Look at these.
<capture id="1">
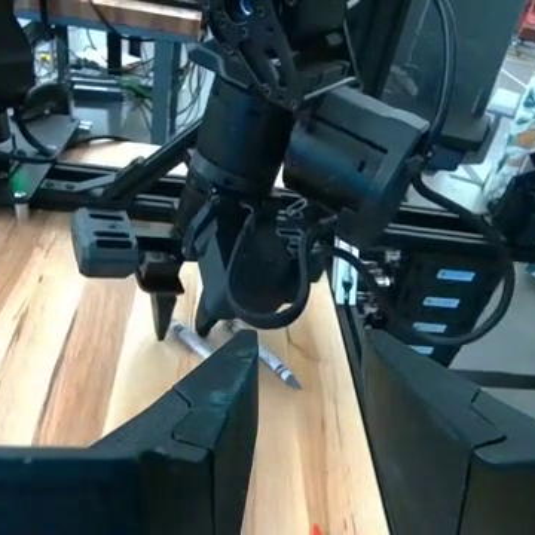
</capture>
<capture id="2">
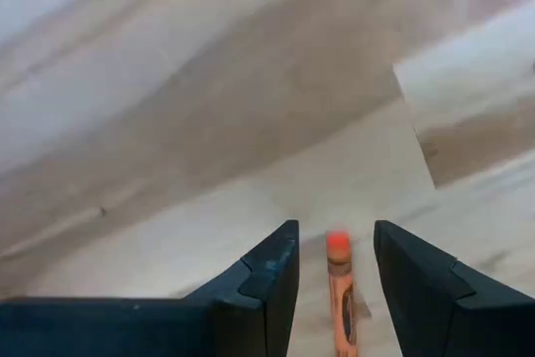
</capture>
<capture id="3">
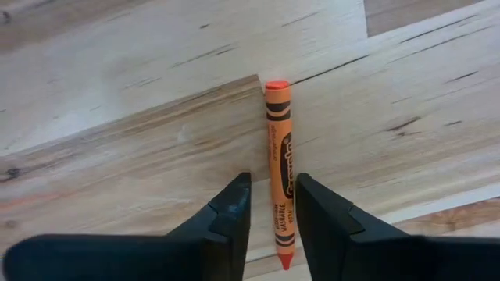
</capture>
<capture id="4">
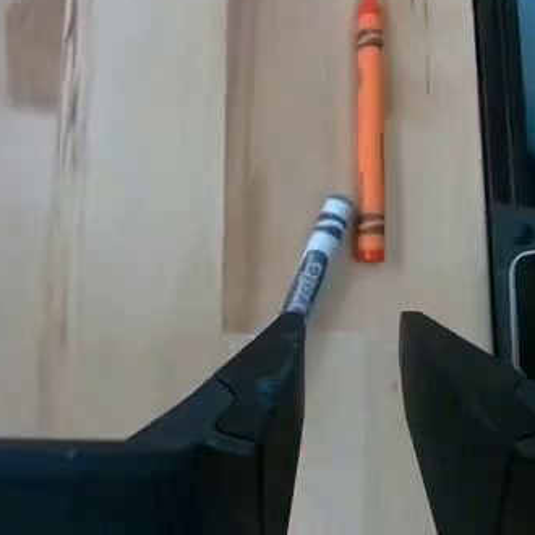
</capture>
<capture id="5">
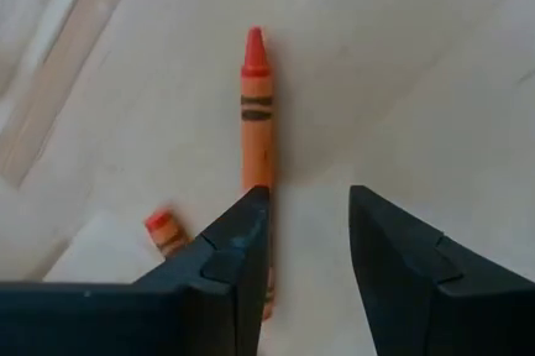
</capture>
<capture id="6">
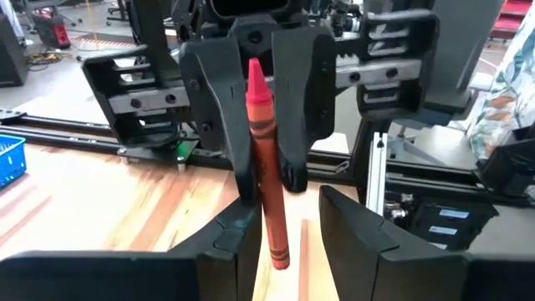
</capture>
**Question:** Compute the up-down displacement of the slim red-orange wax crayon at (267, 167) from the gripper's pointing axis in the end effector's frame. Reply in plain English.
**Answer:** The gripper-frame vertical offset from the gripper line to the slim red-orange wax crayon at (267, 167) comes out to 0.7 inches up.

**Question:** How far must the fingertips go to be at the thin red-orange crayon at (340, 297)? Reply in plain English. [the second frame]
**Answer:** The separation between the fingertips and the thin red-orange crayon at (340, 297) measures 1.1 inches.

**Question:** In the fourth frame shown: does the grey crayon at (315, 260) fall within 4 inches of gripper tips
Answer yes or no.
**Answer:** Yes

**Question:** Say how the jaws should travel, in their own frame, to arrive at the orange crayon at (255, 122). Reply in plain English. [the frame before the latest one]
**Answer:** To land the fingertips on the orange crayon at (255, 122), translate the gripper 0.6 inches left, 0.8 inches up and 0.3 inches forward.

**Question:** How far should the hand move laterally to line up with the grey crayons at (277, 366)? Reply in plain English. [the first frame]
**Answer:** The side-to-side move that centers the gripper on the grey crayons at (277, 366) is 0.3 inches left.

